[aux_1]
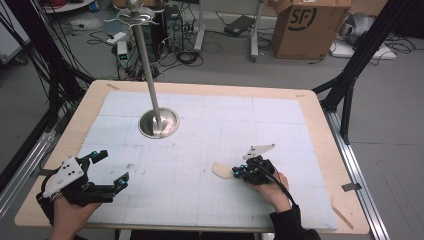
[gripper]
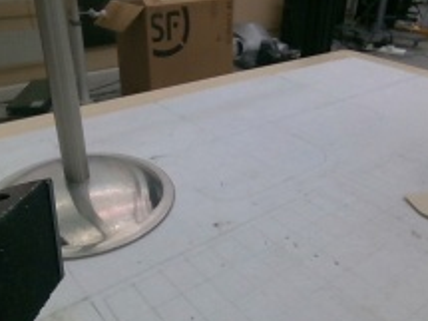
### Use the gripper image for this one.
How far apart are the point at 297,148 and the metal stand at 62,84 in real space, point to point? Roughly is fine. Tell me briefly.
Around 24 cm.

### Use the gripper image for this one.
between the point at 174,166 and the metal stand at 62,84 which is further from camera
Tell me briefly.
My answer is the point at 174,166.

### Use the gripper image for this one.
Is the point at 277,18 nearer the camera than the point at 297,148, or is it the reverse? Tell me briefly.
The closer one is the point at 297,148.

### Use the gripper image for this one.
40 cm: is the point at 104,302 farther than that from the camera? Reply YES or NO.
NO

